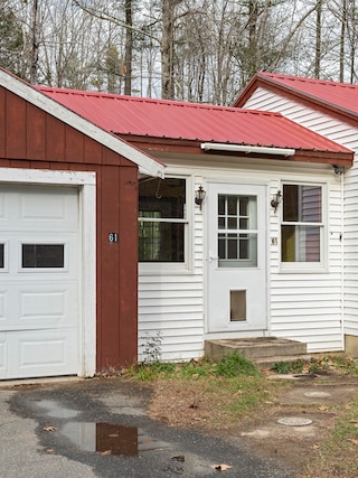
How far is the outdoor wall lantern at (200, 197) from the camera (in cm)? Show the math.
Opposite edges: (200, 184), (200, 210)
Physical span: about 36.1 cm
Span in the image = 210 - 184 = 26 px
Focal length: about 730 px
Distance = focal length * physical span / span in the image = 730 * 36.1 / 26 = 1013.6 cm
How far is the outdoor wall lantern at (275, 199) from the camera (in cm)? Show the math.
Opposite edges: (281, 191), (271, 208)
Physical span: about 29.6 cm
Span in the image = sqrt((281 - 271)^2 + (208 - 191)^2) = 20 px
Distance = focal length * physical span / span in the image = 730 * 29.6 / 20 = 1080.4 cm
